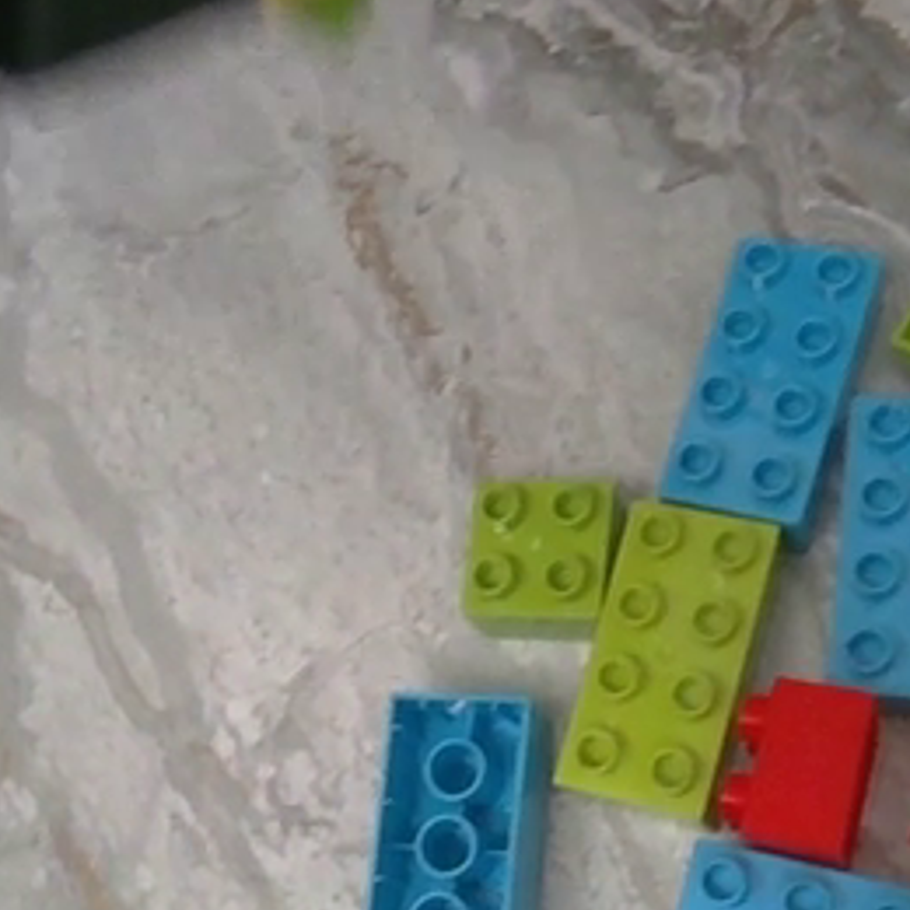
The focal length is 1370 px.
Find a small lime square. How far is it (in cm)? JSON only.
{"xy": [540, 547], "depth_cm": 29.9}
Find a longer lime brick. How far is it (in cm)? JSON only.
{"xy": [687, 656], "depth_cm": 28.1}
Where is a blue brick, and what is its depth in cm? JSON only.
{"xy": [453, 845], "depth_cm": 29.1}
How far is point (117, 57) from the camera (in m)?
0.174
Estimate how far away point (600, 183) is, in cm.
34.2
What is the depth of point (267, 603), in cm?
33.8
